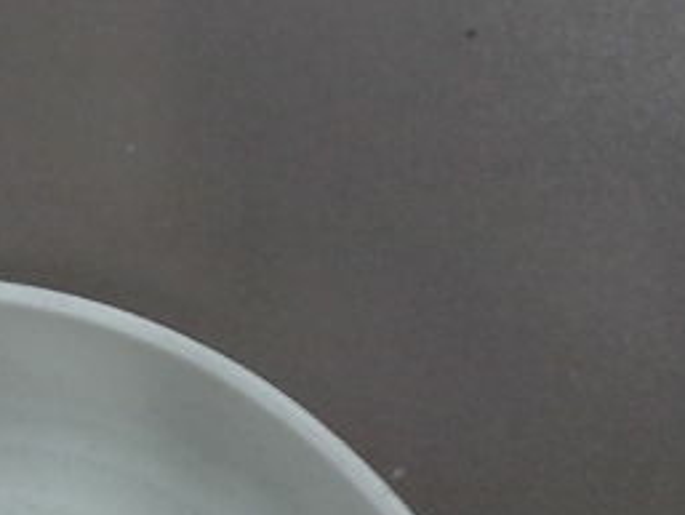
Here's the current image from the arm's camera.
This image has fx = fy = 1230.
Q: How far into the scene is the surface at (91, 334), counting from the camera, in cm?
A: around 18.8 cm
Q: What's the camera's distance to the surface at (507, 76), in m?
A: around 0.198 m
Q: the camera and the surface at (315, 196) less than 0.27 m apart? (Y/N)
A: Y
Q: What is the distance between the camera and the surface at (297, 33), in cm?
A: around 21.0 cm
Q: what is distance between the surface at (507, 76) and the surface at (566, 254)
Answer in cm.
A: around 3.1 cm
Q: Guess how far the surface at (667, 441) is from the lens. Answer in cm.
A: around 17.4 cm
